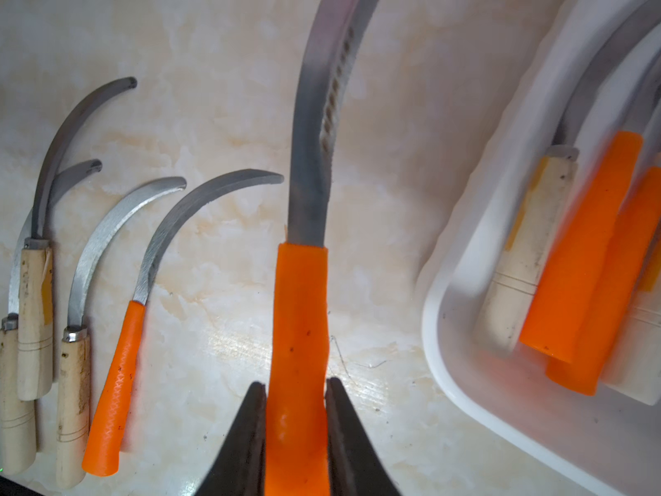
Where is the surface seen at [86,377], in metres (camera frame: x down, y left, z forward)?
(0.111, 0.223, 0.232)

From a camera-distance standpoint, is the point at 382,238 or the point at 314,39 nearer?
the point at 314,39

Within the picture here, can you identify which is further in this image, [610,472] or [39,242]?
[39,242]

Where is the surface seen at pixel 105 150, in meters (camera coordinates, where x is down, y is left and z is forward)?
(-0.082, 0.203, 0.226)

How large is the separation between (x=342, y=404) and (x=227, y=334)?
0.184 meters

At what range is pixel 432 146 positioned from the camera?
221 millimetres

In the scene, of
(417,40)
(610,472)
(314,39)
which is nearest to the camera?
(314,39)

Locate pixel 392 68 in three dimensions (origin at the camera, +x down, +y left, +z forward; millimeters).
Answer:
(-130, -47, 219)

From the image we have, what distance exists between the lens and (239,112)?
0.730 ft

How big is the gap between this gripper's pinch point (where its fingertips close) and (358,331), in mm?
140

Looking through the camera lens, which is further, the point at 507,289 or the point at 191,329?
the point at 191,329

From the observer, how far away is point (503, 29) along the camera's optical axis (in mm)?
215

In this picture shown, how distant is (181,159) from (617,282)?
0.320 meters

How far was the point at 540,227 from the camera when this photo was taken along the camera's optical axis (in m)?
0.198

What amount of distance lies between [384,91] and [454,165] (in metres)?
0.075

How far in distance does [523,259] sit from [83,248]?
1.169 feet

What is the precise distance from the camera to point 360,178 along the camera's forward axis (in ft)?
0.734

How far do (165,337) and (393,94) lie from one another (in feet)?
0.887

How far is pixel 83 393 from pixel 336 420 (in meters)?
0.286

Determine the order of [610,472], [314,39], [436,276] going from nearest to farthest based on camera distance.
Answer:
[314,39], [436,276], [610,472]

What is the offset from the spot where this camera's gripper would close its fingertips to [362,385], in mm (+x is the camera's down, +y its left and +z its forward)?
(56, -35, 138)

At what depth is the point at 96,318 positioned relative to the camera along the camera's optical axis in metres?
0.236

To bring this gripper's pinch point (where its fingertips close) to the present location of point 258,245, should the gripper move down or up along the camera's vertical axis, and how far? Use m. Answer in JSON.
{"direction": "up", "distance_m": 0.050}

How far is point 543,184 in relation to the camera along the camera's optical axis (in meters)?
0.199

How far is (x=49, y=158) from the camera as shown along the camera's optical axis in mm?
222

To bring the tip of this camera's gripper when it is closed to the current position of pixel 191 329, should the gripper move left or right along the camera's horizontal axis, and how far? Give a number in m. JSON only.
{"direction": "left", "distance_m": 0.113}

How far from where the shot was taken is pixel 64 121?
22.6cm
